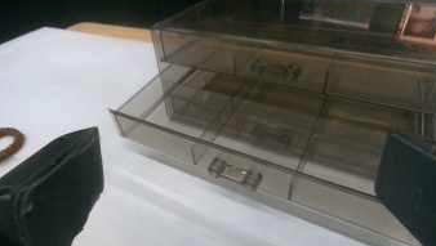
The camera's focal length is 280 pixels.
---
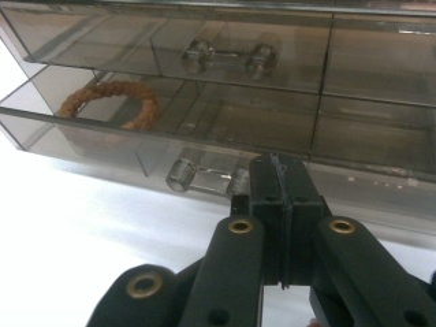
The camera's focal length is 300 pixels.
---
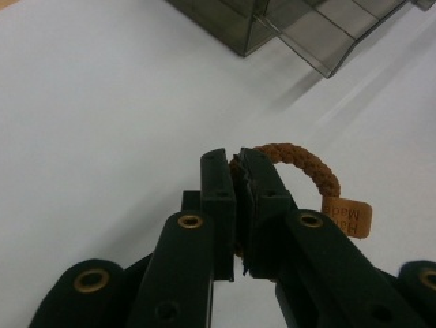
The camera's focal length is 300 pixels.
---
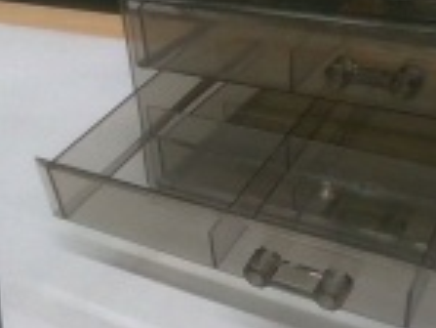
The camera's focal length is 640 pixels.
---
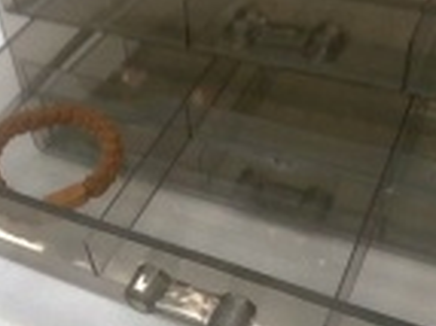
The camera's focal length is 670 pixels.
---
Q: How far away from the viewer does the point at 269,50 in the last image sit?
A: Estimated at 0.21 metres.
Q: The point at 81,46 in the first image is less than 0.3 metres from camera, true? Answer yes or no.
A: no
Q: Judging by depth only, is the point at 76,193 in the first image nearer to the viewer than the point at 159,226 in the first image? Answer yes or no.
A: yes
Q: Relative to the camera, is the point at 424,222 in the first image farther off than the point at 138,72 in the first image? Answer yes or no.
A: no
